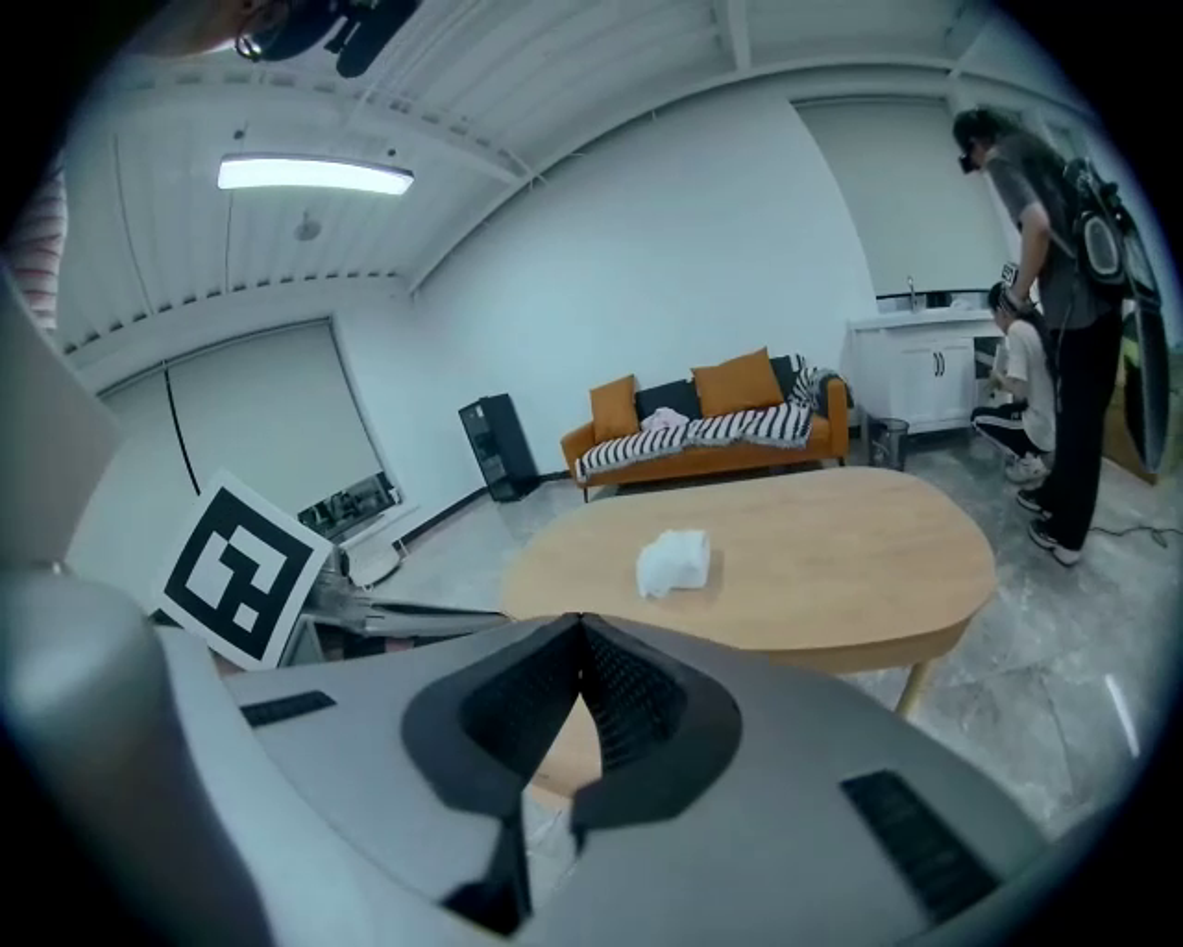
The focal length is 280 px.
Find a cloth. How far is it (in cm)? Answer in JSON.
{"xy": [673, 559], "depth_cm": 40.1}
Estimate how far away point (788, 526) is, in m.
0.460
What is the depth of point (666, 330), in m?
1.837
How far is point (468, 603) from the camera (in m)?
1.339
